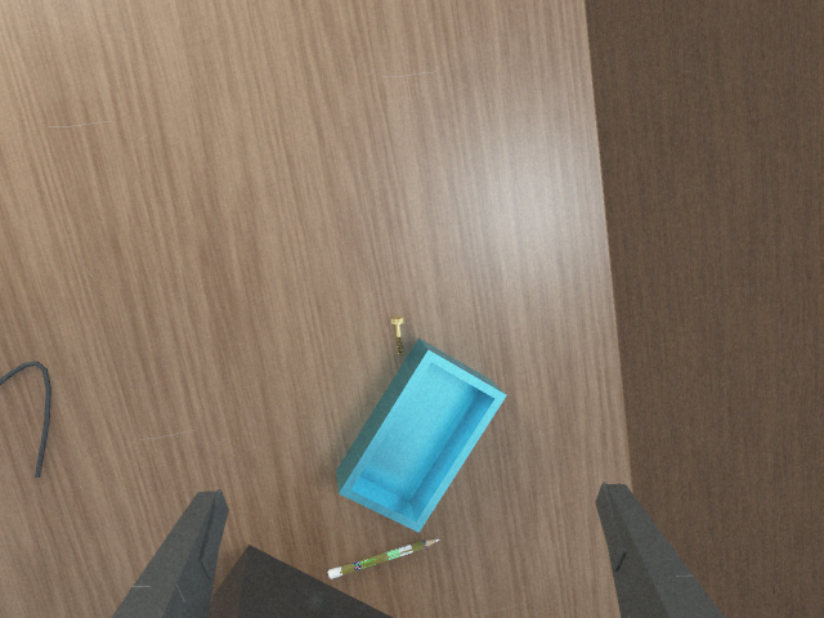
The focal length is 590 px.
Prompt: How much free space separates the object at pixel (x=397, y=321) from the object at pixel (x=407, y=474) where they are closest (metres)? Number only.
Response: 0.005

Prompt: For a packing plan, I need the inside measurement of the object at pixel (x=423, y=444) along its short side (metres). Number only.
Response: 0.058

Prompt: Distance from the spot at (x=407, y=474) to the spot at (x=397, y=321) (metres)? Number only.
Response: 0.127

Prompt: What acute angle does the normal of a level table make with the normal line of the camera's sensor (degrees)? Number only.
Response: 15

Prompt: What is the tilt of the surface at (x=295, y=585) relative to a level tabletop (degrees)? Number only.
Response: 90

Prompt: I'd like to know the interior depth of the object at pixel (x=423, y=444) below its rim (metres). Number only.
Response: 0.031

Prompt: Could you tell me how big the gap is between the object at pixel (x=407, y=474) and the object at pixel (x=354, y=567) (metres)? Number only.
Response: 0.030

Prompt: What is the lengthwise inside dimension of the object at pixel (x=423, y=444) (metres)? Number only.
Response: 0.112

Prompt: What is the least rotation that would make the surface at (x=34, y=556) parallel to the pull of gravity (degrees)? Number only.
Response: 90

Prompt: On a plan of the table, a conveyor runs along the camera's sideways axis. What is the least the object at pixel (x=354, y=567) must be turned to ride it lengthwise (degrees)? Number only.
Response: 13

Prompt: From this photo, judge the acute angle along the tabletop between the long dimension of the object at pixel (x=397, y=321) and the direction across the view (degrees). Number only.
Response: 86

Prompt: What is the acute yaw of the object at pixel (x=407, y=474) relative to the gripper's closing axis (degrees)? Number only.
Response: 57

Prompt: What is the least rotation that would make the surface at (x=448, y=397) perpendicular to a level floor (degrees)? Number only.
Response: 90

